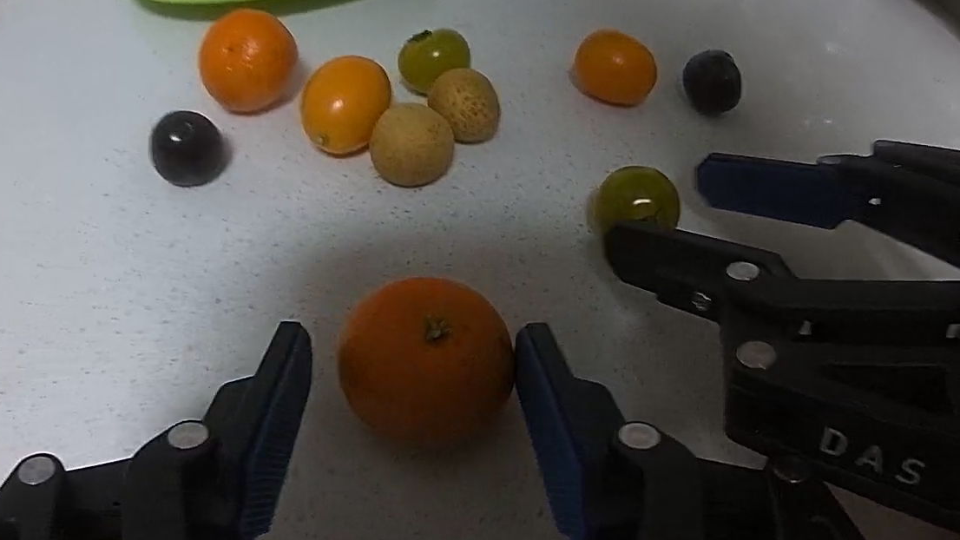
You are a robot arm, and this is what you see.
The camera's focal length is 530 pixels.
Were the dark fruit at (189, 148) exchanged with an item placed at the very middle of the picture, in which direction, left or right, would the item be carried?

left

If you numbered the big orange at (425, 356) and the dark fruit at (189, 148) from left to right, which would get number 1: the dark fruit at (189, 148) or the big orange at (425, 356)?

the dark fruit

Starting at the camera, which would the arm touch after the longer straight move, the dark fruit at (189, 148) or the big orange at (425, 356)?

the dark fruit

